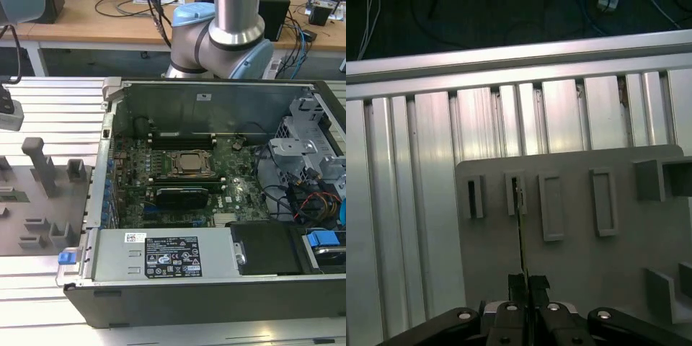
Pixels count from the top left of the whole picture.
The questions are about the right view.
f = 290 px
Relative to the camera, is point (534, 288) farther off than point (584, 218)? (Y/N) N.
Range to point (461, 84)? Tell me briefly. That's 26.6 cm.
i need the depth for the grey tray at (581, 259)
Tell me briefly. I'd estimate 25.4 cm.
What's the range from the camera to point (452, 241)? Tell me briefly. 25.7 cm from the camera.
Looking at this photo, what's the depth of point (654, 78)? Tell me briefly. Somewhere near 27.3 cm.
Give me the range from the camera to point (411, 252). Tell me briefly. About 25.6 cm.
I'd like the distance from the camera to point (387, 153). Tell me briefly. The depth is 26.0 cm.
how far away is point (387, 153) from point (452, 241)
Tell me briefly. Roughly 10.1 cm.
